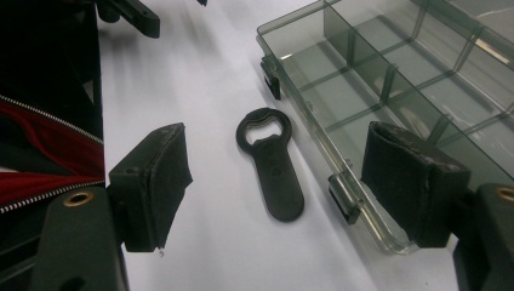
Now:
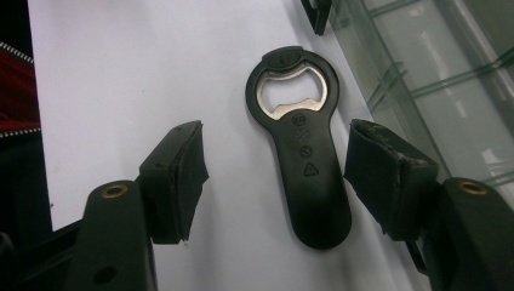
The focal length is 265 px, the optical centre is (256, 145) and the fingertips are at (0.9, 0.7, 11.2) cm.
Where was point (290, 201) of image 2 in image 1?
[265, 193]
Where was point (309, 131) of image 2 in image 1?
[274, 151]
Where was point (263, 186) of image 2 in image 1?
[248, 189]
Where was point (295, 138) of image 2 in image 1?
[266, 156]
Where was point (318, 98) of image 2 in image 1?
[279, 134]
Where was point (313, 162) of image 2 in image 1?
[277, 167]
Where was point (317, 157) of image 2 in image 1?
[279, 164]
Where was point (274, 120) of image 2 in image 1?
[253, 148]
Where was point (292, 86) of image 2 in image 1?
[264, 130]
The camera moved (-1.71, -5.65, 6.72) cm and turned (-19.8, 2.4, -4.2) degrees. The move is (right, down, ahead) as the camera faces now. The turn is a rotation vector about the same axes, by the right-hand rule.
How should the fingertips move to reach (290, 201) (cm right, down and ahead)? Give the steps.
Match in image 1: (265, 193)
Lens distortion: small
Corrected for the turn = (265, 193) rotated by (19.8, -2.4, 4.2) degrees = (254, 101)
Disparity in y = 101 - 201 = -100 px
Pixels from centre = 101 - 145 = -44 px
Depth = (focal length * move down - pixels from centre * move ahead) / disparity = (265 * (-5.65) - (-44) * 6.72) / (-100) = (-1497.25 - (-295.68)) / (-100) = -1201.57 / (-100) = 12.0 cm
Right of the camera = (x - centre x) * depth / focal length = (290 - 256) * 12.0 / 265 = 1.5 cm
Down from the camera = (y - centre y) * depth / focal length = (201 - 145) * 12.0 / 265 = 2.5 cm
From the fingertips = (right, down, depth) - fingertips = (1.5, 2.5, 12.0) - (0.9, 0.7, 11.2) = (0.6, 1.8, 0.8) cm
Between the fingers? no
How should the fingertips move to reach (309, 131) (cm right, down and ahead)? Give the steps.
Match in image 1: (274, 151)
Lens distortion: small
Corrected for the turn = (274, 151) rotated by (19.8, -2.4, 4.2) degrees = (266, 57)
Disparity in y = 57 - 131 = -74 px
Pixels from centre = 57 - 145 = -88 px
Depth = (focal length * move down - pixels from centre * move ahead) / disparity = (265 * (-5.65) - (-88) * 6.72) / (-74) = (-1497.25 - (-591.36)) / (-74) = -905.89 / (-74) = 12.2 cm
Right of the camera = (x - centre x) * depth / focal length = (309 - 256) * 12.2 / 265 = 2.4 cm
Down from the camera = (y - centre y) * depth / focal length = (131 - 145) * 12.2 / 265 = -0.6 cm
From the fingertips = (right, down, depth) - fingertips = (2.4, -0.6, 12.2) - (0.9, 0.7, 11.2) = (1.5, -1.3, 1.0) cm
Between the fingers? maybe
